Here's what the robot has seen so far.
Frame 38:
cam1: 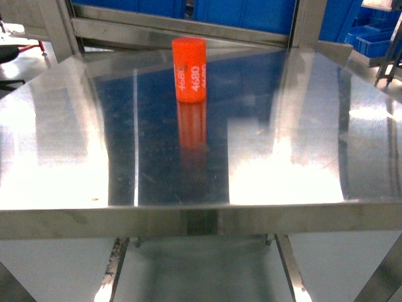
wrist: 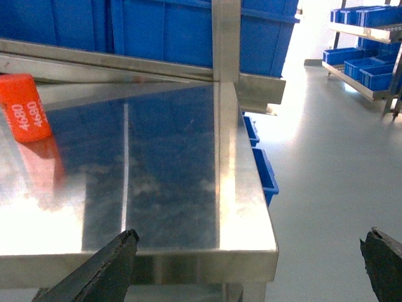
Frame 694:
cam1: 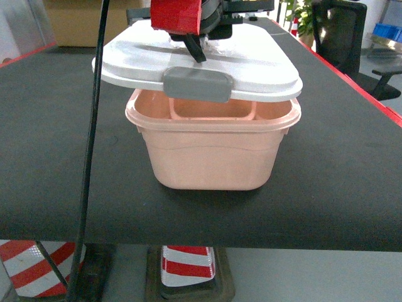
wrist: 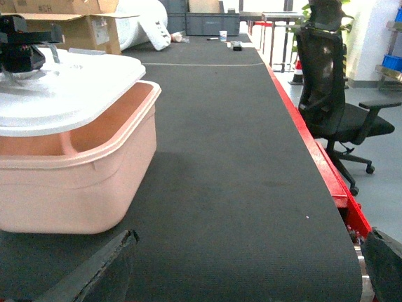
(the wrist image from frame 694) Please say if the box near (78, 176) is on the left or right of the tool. Left!
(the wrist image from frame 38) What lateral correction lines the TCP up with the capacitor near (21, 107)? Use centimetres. 28.2 centimeters to the left to line up with the capacitor near (21, 107).
